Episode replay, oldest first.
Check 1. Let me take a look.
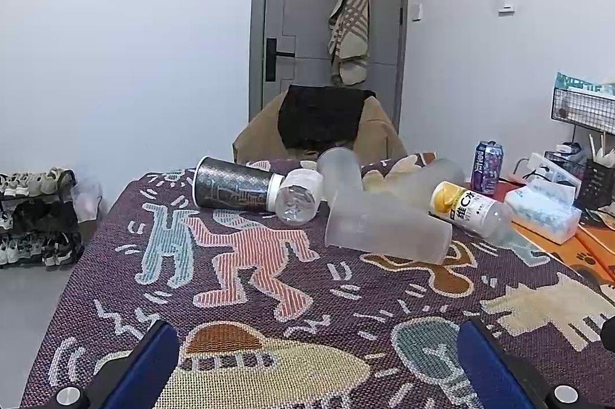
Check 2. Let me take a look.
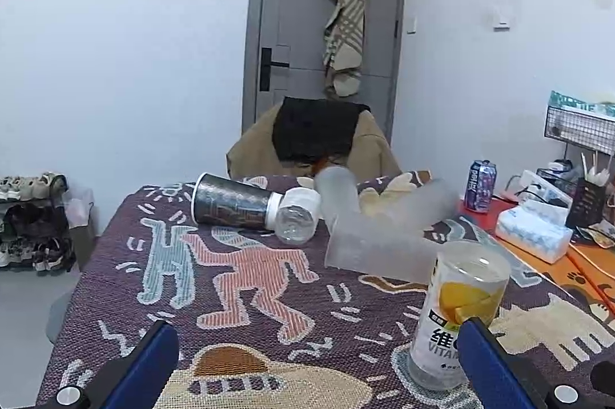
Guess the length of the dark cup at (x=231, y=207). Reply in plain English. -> 13.4 cm end to end.
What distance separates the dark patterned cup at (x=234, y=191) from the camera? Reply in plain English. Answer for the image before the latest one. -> Its depth is about 53.6 cm.
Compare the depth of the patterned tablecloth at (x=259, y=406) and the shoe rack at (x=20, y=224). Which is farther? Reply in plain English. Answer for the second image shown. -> That's the shoe rack.
